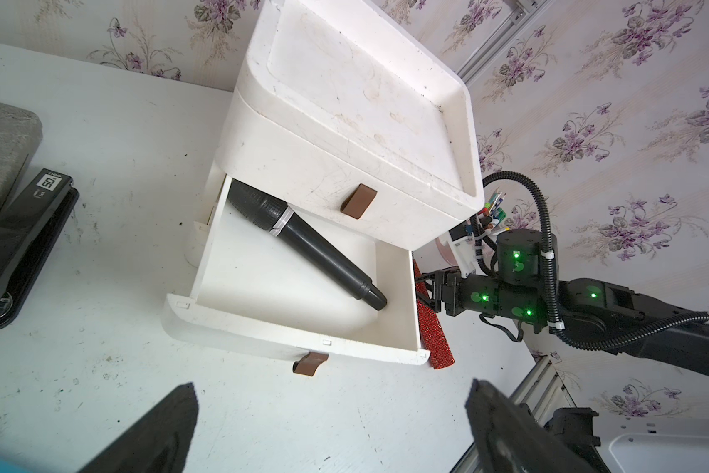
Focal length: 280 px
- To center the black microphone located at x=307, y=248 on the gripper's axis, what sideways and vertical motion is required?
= left 1.2 inches; down 2.6 inches
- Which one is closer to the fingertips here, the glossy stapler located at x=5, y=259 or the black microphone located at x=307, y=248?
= black microphone
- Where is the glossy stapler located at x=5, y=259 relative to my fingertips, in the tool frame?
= left 10.7 inches; down 1.2 inches; forward 5.4 inches
